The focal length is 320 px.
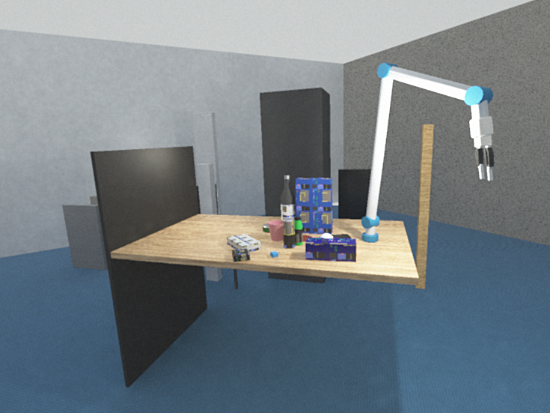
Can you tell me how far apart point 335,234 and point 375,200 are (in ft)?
0.98

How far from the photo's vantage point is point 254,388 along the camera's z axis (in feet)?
5.31

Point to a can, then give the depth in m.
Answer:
[289,233], 1.446 m

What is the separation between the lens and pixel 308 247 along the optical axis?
1308 millimetres

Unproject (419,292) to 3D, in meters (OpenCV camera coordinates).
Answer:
(1.131, 0.674, 2.521)

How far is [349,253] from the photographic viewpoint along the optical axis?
127.6cm

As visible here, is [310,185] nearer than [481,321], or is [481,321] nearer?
[310,185]

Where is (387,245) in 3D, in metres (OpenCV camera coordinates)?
(0.511, 0.176, 1.456)

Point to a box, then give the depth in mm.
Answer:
[244,243], 1456 mm

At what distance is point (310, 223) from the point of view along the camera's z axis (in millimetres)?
1673

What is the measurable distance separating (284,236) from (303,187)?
1.034ft

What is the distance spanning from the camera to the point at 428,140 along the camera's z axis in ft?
7.71

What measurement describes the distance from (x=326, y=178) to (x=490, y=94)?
0.77 meters

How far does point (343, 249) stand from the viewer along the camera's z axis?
1.28m

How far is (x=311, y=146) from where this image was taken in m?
2.54

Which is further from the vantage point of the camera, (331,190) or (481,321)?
(481,321)

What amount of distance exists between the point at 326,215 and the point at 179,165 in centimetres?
100.1

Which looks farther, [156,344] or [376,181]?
[156,344]

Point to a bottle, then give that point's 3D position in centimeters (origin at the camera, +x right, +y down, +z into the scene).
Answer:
[287, 201], at (6.7, -2.8, 169.2)

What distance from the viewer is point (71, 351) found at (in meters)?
1.97
